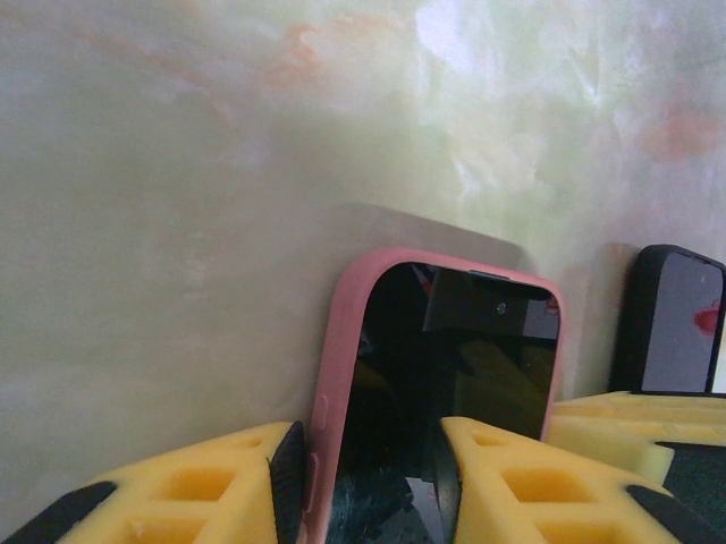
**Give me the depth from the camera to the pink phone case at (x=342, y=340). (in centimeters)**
Around 8.9 cm.

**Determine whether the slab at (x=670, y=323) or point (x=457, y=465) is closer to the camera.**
Pretty sure it's point (x=457, y=465).

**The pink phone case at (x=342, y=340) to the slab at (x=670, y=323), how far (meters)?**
Looks like 0.147 m.

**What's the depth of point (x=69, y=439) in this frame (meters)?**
Close to 0.071 m.

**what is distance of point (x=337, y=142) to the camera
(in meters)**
Close to 0.094 m.

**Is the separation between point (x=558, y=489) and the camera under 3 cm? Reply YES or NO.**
NO

